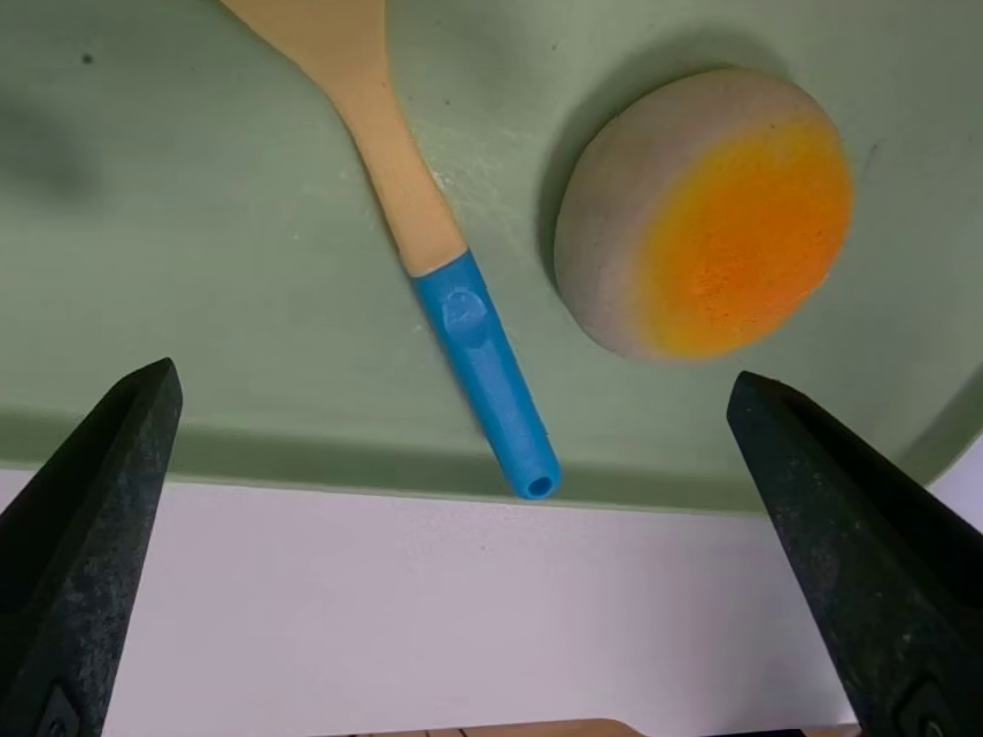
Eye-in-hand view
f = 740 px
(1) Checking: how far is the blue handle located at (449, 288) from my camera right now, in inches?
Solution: 6.4 inches.
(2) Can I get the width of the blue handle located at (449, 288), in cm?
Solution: 1.4 centimeters.
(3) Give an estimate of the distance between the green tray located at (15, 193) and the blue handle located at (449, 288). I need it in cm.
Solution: 8.9 centimeters.
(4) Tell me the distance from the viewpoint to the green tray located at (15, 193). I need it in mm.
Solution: 141 millimeters.
